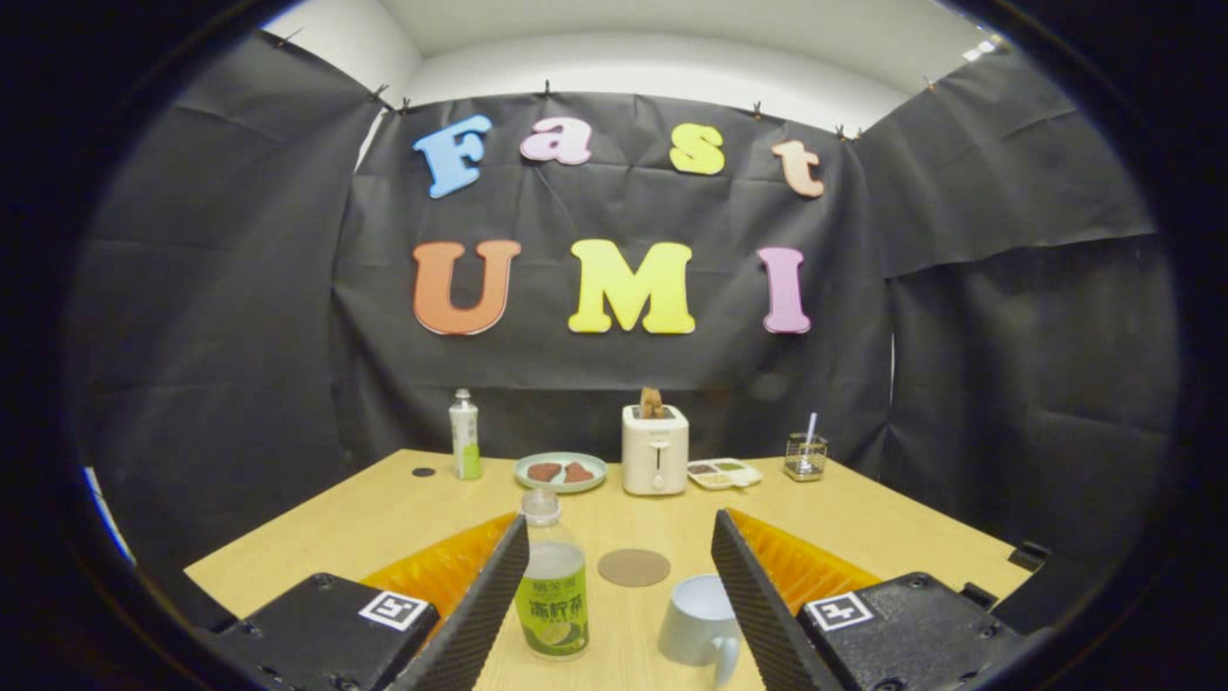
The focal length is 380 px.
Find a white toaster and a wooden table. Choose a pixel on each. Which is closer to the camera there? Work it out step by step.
White toaster: at (655, 447), depth: about 67.3 cm
Wooden table: at (909, 531), depth: about 40.8 cm
Comparison: 40.8 < 67.3
Closer to the camera: wooden table
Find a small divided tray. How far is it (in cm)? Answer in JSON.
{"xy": [725, 473], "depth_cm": 77.0}
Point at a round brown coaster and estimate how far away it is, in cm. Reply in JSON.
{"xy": [634, 567], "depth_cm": 40.5}
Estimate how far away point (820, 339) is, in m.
1.048
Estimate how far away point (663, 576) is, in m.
0.386
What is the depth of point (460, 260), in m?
0.935
